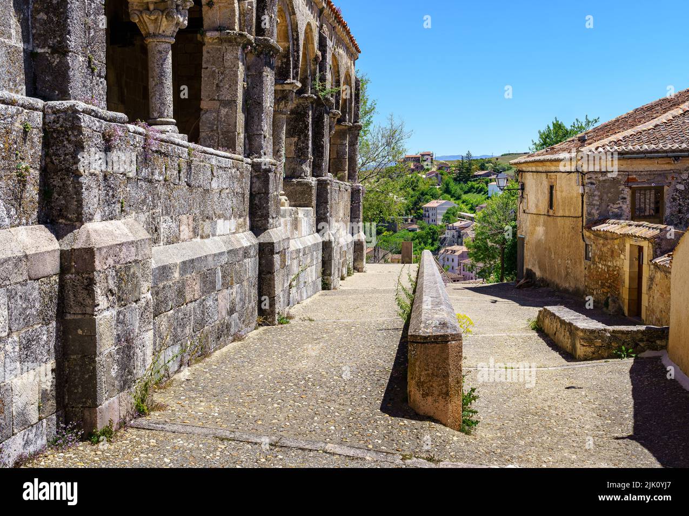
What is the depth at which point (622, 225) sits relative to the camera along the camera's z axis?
567 inches

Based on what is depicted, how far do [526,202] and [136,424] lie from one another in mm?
19894

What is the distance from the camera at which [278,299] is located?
939 centimetres

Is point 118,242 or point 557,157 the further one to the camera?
point 557,157

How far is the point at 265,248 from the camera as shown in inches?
354

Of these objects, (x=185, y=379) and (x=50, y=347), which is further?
(x=185, y=379)

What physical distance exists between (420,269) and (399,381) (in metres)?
7.13

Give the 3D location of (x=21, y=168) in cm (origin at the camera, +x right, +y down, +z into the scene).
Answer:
(-199, -55, 403)

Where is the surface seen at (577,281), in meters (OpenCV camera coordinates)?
(6.06, 0.61, 17.02)

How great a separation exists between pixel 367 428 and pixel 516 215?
22642 mm

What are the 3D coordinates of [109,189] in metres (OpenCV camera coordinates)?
(-1.69, -0.50, 4.74)

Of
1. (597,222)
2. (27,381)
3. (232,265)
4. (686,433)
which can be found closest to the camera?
(27,381)

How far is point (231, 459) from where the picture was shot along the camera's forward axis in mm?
4264

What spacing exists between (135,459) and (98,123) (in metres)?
2.25

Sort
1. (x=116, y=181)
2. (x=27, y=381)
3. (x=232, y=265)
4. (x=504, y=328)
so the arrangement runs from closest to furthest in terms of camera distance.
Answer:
(x=27, y=381)
(x=116, y=181)
(x=232, y=265)
(x=504, y=328)

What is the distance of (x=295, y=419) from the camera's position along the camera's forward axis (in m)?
5.22

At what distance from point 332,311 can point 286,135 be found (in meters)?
4.63

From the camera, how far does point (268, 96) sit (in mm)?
9559

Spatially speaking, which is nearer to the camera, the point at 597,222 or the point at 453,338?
the point at 453,338

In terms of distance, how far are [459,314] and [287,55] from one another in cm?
593

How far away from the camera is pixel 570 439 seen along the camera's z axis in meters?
6.06

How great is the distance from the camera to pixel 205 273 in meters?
6.97

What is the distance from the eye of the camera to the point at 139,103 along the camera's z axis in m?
11.7
